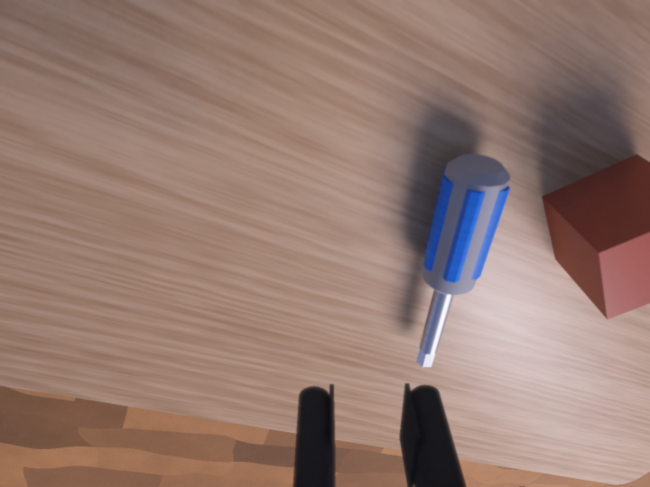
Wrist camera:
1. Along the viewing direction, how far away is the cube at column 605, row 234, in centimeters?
14.9
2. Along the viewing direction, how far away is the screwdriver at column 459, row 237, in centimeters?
15.5
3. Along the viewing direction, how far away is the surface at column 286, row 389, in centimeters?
23.1
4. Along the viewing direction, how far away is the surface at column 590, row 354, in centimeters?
24.3
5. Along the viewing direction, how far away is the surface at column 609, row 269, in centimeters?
15.1
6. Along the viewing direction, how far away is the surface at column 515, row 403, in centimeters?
26.4
